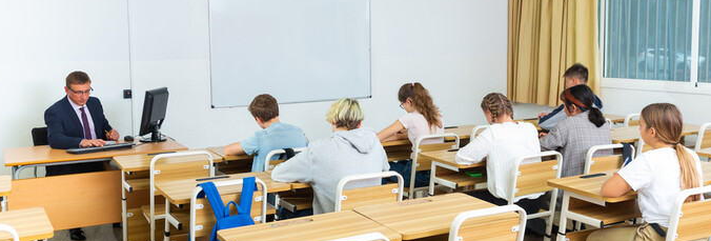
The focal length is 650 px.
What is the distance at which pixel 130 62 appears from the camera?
5592 millimetres

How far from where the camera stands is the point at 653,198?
2.80m

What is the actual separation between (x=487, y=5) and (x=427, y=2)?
83cm

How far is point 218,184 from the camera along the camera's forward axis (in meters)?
2.84

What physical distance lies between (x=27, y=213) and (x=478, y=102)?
18.9ft

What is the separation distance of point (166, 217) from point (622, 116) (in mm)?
4715

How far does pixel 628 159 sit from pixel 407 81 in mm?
3695

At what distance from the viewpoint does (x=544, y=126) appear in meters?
4.92

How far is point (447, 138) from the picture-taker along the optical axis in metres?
4.97

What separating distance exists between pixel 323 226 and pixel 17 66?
151 inches

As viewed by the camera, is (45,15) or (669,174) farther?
(45,15)

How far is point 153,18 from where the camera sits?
18.5 feet

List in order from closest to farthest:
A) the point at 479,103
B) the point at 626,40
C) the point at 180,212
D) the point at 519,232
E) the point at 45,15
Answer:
the point at 519,232 < the point at 180,212 < the point at 45,15 < the point at 626,40 < the point at 479,103

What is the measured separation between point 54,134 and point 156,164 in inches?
44.8

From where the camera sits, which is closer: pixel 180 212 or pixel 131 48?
pixel 180 212

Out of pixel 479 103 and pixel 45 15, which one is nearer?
pixel 45 15

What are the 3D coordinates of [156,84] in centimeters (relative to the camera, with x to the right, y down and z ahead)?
(-175, -31, 575)

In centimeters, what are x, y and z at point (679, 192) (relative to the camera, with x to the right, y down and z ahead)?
(136, 30, 275)

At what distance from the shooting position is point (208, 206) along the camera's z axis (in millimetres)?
2950

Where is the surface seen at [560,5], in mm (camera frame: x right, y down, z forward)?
(2145, -1202, 6859)

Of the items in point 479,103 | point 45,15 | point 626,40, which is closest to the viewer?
point 45,15

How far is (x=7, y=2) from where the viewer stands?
16.6 ft

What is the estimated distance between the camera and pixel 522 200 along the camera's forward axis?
3710 millimetres
